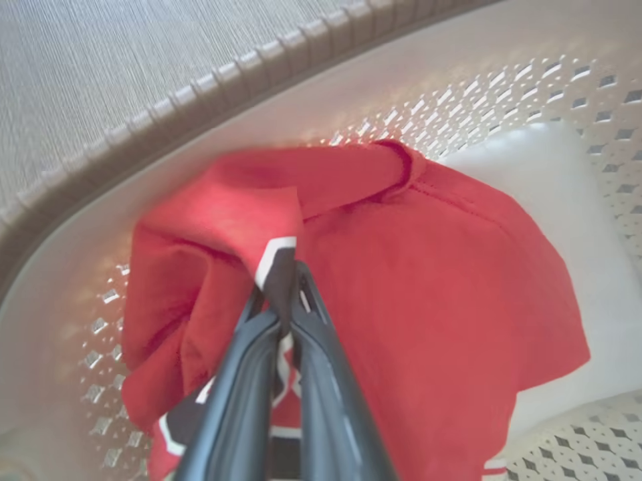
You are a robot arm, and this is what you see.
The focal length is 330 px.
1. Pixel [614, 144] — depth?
It's about 157 mm away.
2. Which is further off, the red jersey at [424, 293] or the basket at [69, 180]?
The more distant is the red jersey.
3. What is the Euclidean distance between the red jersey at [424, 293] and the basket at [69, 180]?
Looks like 149 mm.
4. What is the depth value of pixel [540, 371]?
Around 178 mm.
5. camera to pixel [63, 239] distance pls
The depth is 94 mm.
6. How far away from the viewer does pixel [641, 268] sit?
I'd say 176 mm.
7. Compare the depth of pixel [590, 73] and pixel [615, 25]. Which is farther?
Pixel [590, 73].
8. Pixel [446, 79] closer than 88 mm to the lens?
no
